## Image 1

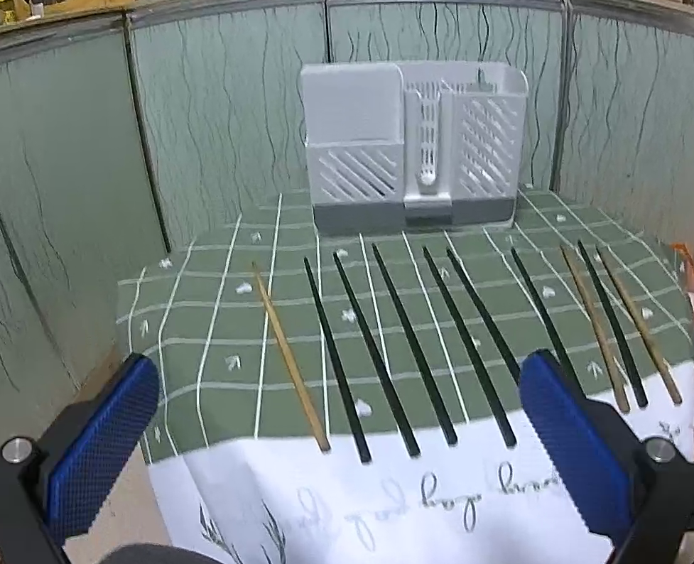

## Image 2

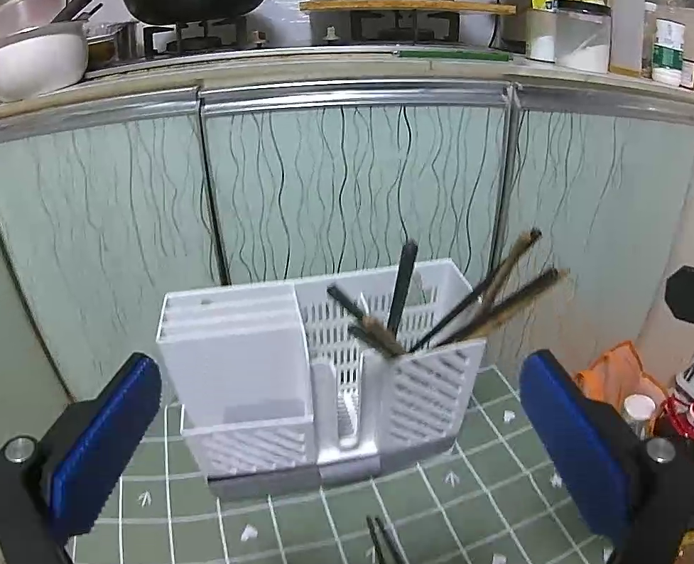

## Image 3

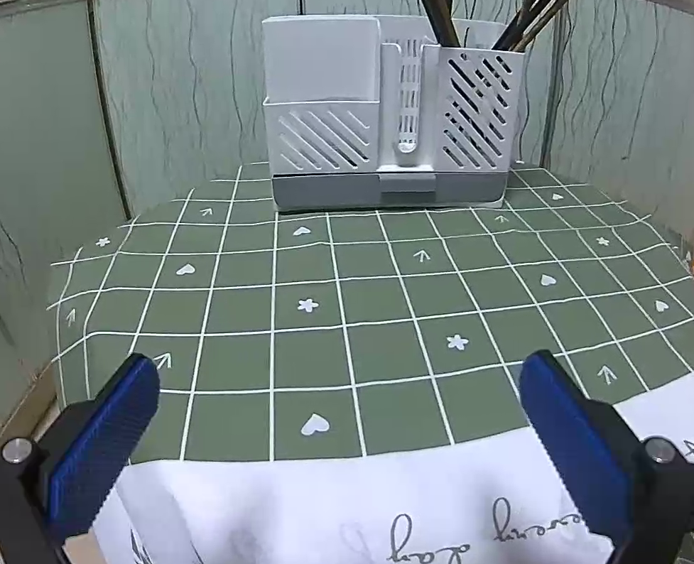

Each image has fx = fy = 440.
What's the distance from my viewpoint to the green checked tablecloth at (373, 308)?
31.1 centimeters.
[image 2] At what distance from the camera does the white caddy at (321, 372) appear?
30.5 centimeters.
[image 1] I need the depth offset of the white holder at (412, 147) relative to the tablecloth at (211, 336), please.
8.0 centimeters.
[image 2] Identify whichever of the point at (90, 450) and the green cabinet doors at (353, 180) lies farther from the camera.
The green cabinet doors at (353, 180).
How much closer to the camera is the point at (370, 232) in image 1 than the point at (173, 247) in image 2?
17.7 centimeters.
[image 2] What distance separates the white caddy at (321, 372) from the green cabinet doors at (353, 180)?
38.7 centimeters.
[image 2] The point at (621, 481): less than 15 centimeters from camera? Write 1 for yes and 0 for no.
1
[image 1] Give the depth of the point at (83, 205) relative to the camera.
73.5 centimeters.
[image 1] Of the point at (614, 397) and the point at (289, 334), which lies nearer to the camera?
The point at (614, 397).
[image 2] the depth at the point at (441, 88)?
55.7 centimeters.
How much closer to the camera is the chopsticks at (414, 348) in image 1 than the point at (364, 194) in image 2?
29.5 centimeters.
